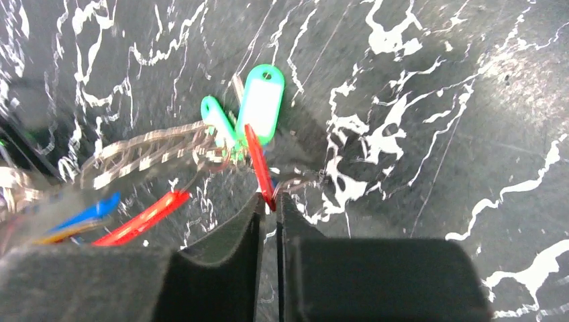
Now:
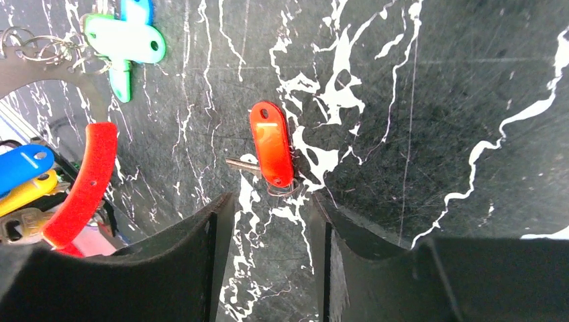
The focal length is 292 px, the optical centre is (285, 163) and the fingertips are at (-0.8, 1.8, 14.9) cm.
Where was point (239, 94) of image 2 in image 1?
[285, 115]
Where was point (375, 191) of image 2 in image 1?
[389, 221]
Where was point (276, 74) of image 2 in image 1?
[331, 110]
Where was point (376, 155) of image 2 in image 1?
[400, 194]
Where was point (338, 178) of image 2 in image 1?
[359, 206]
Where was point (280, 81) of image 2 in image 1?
[332, 116]
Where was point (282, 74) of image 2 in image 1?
[337, 110]
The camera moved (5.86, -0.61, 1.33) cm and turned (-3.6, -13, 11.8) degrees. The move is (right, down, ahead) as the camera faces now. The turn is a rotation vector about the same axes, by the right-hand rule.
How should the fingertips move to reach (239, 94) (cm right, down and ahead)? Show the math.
In image 1: (285, 115)
Lens distortion: small
Without the rotation = (285, 115) rotated by (3.6, 13, -11.8) degrees = (340, 89)
Shift in x = 340 - 239 = 101 px
Pixels from centre = 340 - 285 = 55 px
Depth = (focal length * move right - pixels from centre * move ahead) / shift = (292 * 5.86 - 55 * 1.33) / 101 = (1711.12 - 73.15) / 101 = 1637.97 / 101 = 16.2 cm
Right of the camera = (x - centre x) * depth / focal length = (239 - 285) * 16.2 / 292 = -2.6 cm
Down from the camera = (y - centre y) * depth / focal length = (94 - 163) * 16.2 / 292 = -3.8 cm
Offset = (right, down, depth) - fingertips = (-2.6, -3.8, 16.2) - (-0.8, 1.8, 14.9) = (-1.8, -5.6, 1.3) cm
Between the fingers? no
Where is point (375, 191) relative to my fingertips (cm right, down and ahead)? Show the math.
In image 1: (389, 221)
Lens distortion: small
Without the rotation = (389, 221) rotated by (3.6, 13, -11.8) degrees = (479, 176)
Shift in x = 479 - 375 = 104 px
Pixels from centre = 479 - 285 = 194 px
Depth = (focal length * move right - pixels from centre * move ahead) / shift = (292 * 5.86 - 194 * 1.33) / 104 = (1711.12 - 258.02) / 104 = 1453.1 / 104 = 14.0 cm
Right of the camera = (x - centre x) * depth / focal length = (375 - 285) * 14.0 / 292 = 4.3 cm
Down from the camera = (y - centre y) * depth / focal length = (191 - 163) * 14.0 / 292 = 1.3 cm
Offset = (right, down, depth) - fingertips = (4.3, 1.3, 14.0) - (-0.8, 1.8, 14.9) = (5.1, -0.5, -0.9) cm
Between the fingers? no
